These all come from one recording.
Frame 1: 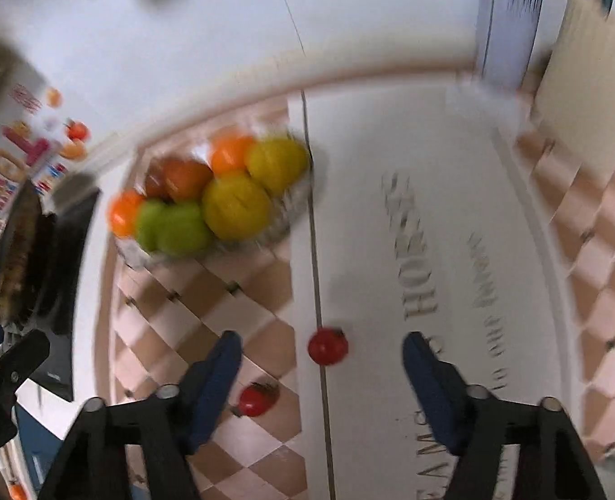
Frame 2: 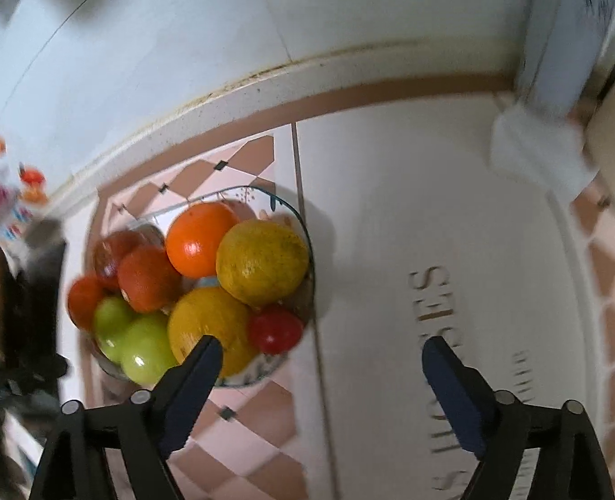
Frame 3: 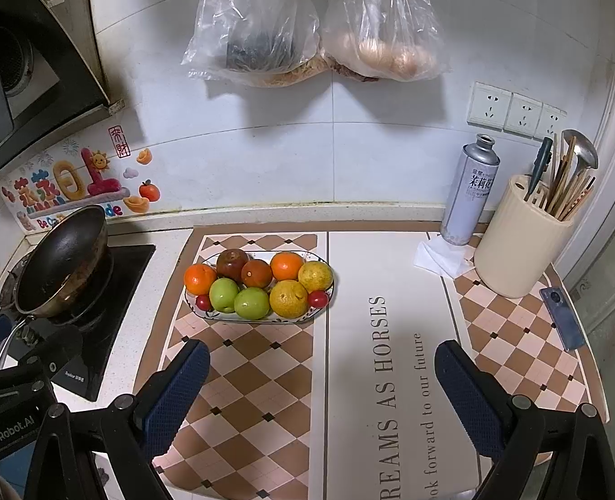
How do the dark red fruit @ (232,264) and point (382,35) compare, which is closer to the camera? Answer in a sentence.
Point (382,35) is the nearer one.
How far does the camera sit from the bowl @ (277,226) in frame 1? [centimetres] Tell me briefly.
Approximately 26.4 cm.
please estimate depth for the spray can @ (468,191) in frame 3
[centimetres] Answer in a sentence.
The camera is 47.1 cm from the spray can @ (468,191) in frame 3.
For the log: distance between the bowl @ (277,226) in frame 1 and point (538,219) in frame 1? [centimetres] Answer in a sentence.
That's roughly 27.4 cm.
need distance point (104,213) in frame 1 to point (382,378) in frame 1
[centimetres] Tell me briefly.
Looks like 51.5 cm.
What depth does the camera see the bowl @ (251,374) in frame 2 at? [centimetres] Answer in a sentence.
The camera is 17.7 cm from the bowl @ (251,374) in frame 2.
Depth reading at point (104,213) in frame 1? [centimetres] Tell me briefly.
41.3 cm, roughly.
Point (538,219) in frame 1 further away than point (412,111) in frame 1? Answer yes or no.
No.
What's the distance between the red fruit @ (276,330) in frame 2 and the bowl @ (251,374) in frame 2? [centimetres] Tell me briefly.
Approximately 4.8 cm.
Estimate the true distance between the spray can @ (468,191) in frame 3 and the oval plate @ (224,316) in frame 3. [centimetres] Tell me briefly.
About 51.4 cm, straight-line.
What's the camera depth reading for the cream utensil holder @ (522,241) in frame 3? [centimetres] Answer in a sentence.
The camera is 37.5 cm from the cream utensil holder @ (522,241) in frame 3.
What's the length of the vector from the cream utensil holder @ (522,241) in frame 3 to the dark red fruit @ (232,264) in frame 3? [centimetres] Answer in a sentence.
That's roughly 51.7 cm.
